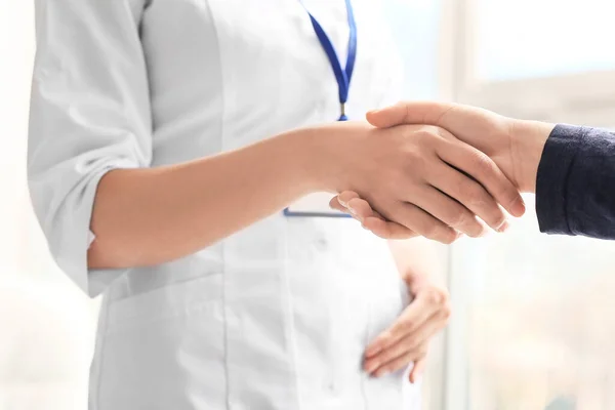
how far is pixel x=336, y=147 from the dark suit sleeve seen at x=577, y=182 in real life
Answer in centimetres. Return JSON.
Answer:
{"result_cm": 22.2}
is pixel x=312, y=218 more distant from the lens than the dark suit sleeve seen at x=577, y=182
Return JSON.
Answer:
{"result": true}
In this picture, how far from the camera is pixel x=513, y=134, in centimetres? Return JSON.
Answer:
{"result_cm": 109.1}
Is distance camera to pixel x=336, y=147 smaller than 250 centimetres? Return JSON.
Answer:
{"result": true}
